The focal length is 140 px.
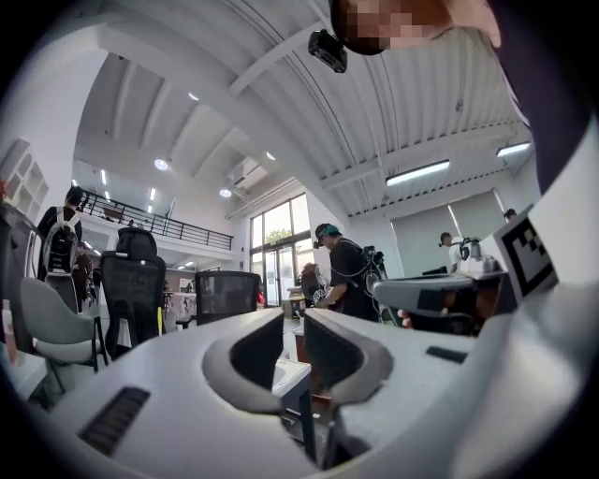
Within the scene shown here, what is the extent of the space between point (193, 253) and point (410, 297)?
20.624ft

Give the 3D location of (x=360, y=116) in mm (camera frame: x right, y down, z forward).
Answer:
(746, -1485, 1274)

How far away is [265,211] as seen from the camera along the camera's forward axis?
633.0 centimetres

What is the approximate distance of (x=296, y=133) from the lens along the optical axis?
1.48 metres

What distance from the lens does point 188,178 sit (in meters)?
4.65

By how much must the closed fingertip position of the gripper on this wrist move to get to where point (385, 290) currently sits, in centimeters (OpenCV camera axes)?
(8.8, 0.1, 2.7)

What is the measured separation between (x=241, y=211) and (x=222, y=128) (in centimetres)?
359.5

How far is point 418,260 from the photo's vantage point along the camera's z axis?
2836 millimetres

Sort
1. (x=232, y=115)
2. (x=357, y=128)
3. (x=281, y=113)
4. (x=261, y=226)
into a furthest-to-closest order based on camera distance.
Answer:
(x=261, y=226), (x=357, y=128), (x=281, y=113), (x=232, y=115)

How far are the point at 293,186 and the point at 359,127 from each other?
3817 mm

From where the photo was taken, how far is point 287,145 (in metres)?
1.54

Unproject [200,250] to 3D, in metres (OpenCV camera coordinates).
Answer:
(-3.910, 0.367, 5.050)

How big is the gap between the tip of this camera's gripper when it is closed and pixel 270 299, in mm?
5647

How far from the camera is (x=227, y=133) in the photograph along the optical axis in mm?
3689

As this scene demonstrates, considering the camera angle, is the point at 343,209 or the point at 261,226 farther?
the point at 261,226

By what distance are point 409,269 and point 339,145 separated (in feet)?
10.51

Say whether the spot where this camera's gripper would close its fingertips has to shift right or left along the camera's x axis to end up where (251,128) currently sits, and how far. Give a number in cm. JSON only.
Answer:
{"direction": "left", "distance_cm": 47.0}

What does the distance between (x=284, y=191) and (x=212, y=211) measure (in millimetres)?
3395

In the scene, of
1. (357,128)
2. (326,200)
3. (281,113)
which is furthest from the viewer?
(326,200)

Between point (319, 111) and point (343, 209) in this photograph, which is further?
point (343, 209)

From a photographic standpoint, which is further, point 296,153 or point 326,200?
point 326,200

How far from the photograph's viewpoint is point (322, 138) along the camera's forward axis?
5.171 feet

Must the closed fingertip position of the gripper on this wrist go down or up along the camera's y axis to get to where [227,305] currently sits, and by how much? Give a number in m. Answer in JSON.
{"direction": "down", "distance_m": 0.422}

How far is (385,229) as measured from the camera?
331.4 centimetres

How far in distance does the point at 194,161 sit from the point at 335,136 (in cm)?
562.7

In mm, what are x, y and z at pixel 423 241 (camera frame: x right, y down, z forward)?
(3127, 17, 2847)

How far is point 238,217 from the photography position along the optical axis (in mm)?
6749
